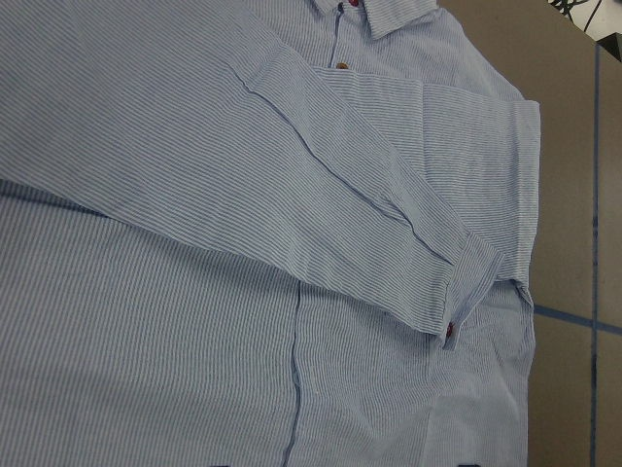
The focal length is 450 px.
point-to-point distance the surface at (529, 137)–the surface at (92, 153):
0.448 m.
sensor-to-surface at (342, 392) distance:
0.346 m.
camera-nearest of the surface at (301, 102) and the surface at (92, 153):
The surface at (92, 153).
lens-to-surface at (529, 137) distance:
0.508 m.
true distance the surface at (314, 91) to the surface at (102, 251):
0.203 m.
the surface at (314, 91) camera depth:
0.367 m.
